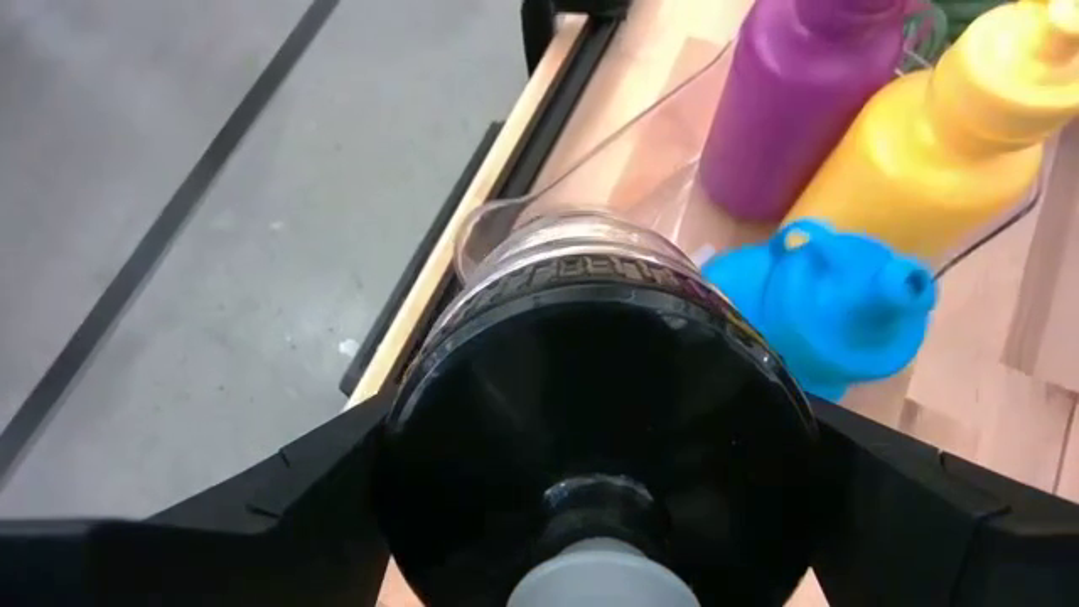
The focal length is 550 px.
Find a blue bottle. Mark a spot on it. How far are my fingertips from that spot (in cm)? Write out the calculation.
Where the fingertips would meet: pixel (595, 404), depth ≈ 11.0 cm
Blue bottle: pixel (833, 295), depth ≈ 15.6 cm
Forward = object depth - fingertip depth = 15.6 - 11.0 = 4.6 cm
Right of the fingertips ≈ 7.3 cm
Down from the fingertips ≈ -2.3 cm
Straight-line distance = √(forward² + right² + down²) = √(4.6² + 7.3² + (-2.3)²) = 8.9 cm
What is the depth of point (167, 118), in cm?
154.2
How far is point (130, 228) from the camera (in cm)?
144.8
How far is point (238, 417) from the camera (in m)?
1.257
